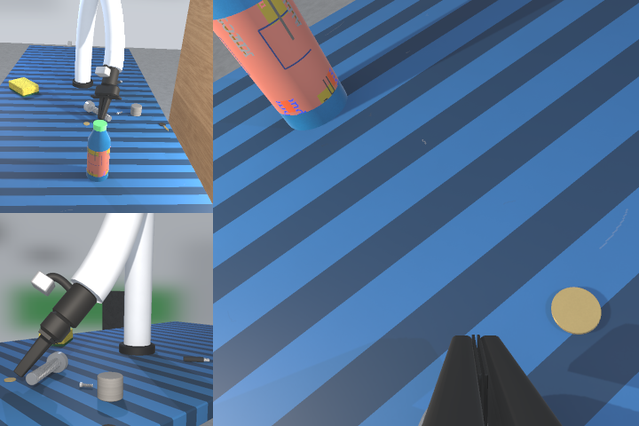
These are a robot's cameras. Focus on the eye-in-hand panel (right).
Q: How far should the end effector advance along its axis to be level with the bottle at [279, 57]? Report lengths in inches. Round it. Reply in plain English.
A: Moving straight along its axis, the tool tip reaches the level of the bottle at [279, 57] after 4 in.
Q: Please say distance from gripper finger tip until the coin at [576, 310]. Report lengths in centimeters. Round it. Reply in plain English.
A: The coin at [576, 310] lies roughly 5 cm from the fingertips.
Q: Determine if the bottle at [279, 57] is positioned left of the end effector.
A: yes
